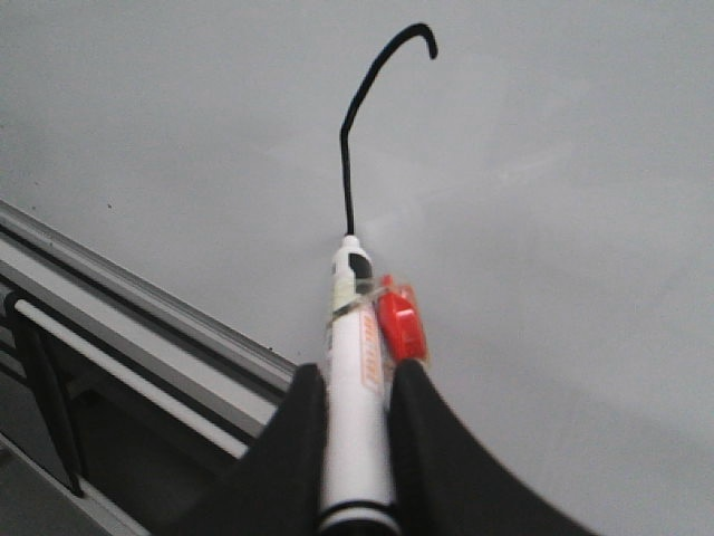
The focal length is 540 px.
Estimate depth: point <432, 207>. 0.196m
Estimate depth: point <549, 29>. 0.152m
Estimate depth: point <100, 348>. 0.414m
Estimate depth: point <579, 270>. 0.179m
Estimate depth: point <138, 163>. 0.271m
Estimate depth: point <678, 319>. 0.170m
